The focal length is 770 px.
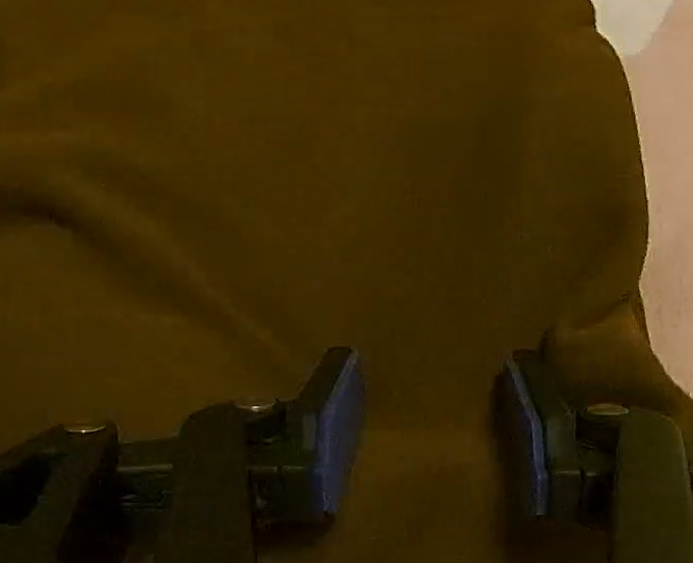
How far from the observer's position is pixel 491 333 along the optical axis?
143mm

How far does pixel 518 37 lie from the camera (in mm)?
178

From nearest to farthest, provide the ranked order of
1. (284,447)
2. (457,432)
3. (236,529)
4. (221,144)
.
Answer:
1. (236,529)
2. (284,447)
3. (457,432)
4. (221,144)

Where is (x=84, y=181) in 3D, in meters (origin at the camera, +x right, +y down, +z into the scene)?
(-0.056, -0.020, 0.157)

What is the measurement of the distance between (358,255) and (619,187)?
58mm

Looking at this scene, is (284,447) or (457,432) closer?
(284,447)

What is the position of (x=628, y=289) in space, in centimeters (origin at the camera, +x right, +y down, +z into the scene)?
(5.7, 0.2, 14.9)

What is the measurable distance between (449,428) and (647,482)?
0.060 meters

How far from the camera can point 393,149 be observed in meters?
0.165

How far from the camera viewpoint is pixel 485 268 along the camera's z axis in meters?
0.149

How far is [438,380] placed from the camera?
0.458 feet

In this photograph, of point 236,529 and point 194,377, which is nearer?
point 236,529

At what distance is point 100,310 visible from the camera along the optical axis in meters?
0.146

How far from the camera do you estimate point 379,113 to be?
0.170m

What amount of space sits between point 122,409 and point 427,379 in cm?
5.5

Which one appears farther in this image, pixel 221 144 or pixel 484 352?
pixel 221 144

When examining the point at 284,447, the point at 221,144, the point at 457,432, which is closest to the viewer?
the point at 284,447

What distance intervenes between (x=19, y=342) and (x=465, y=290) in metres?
0.088

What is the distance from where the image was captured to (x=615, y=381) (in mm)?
129

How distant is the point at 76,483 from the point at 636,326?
109 mm

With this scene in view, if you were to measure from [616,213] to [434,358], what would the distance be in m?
0.051

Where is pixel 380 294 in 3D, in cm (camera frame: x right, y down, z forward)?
(0.7, 0.3, 15.0)

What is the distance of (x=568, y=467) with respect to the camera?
9.4 centimetres
